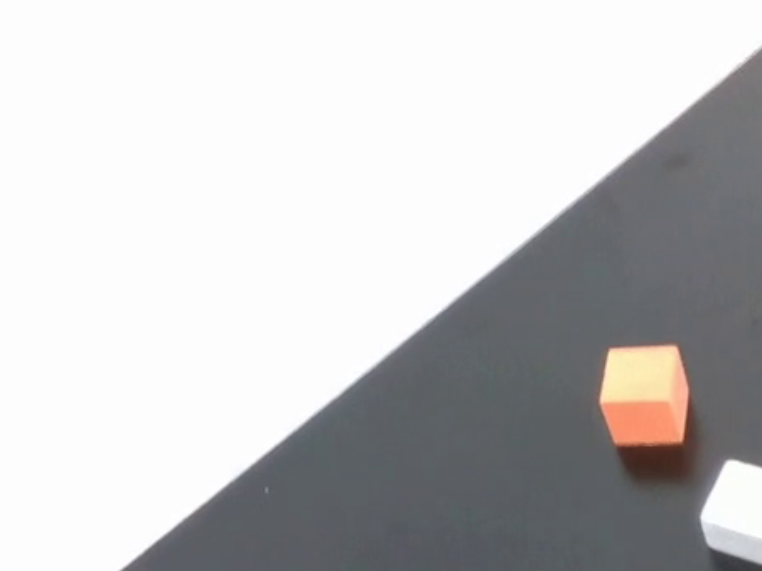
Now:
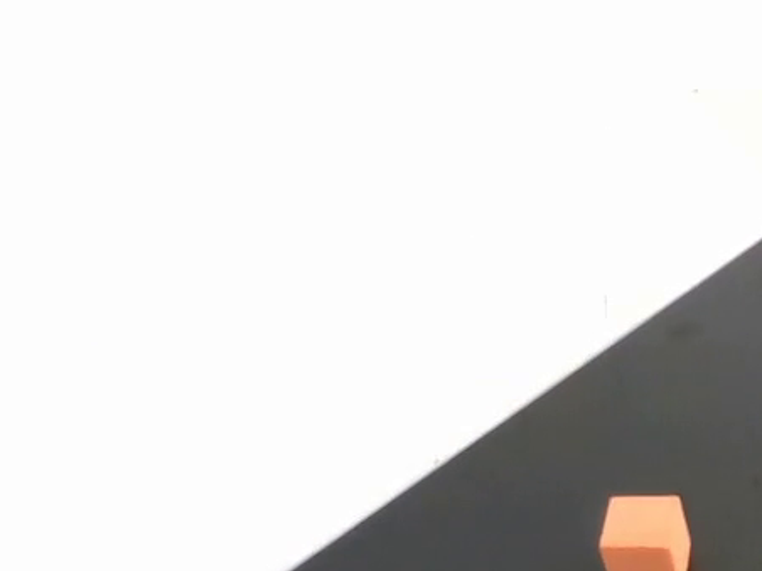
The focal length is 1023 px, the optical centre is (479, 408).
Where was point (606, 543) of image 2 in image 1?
[605, 398]
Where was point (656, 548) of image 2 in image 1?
[655, 401]
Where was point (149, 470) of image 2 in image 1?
[135, 348]
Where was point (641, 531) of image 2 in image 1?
[640, 384]
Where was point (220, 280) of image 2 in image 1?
[186, 144]
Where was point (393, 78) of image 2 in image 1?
out of view
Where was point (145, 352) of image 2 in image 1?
[117, 227]
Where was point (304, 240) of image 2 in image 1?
[272, 93]
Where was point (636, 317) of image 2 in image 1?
[626, 149]
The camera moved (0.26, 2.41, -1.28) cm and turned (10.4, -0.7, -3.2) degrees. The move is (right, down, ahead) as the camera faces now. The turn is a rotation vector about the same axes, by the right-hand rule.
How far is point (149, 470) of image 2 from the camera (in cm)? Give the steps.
In image 1: (135, 348)
Lens distortion: small
With the camera's turn undone = (135, 348) rotated by (-10.4, 0.7, 3.2) degrees = (146, 515)
Parallax in y = 515 − 470 = 45 px
Pixels from centre = 515 − 408 = 107 px
Depth = (focal length × move down − pixels from centre × move ahead) / parallax = (1023 × 2.41 − 107 × (-1.28)) / 45 = (2465.43 − (-136.96)) / 45 = 2602.39 / 45 = 57.8 cm
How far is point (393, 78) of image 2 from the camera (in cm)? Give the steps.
In image 1: out of view, so can't triangulate
Depth by eye ≈ 56.9 cm
